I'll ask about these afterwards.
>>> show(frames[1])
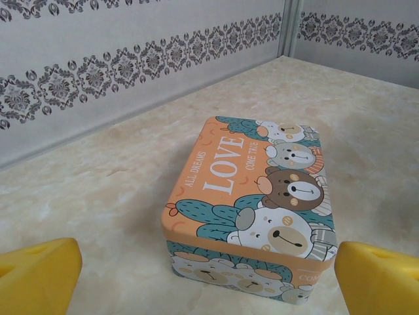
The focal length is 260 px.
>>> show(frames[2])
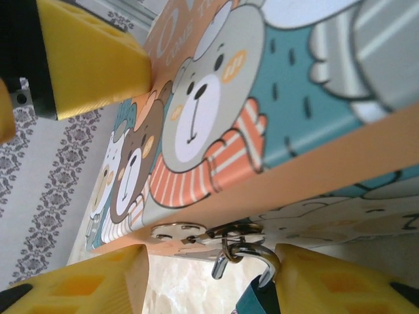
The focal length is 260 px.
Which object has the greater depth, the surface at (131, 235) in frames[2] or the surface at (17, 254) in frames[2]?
The surface at (17, 254) in frames[2]
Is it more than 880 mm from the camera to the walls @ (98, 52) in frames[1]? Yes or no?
No
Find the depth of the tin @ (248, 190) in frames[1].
218 mm
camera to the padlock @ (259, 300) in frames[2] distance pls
92 mm
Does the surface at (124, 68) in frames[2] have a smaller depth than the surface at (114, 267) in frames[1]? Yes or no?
Yes
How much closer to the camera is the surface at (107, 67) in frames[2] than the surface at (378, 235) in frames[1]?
149 mm
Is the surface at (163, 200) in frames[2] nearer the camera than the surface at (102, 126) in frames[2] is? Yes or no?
Yes
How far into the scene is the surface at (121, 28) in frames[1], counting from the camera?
433 mm
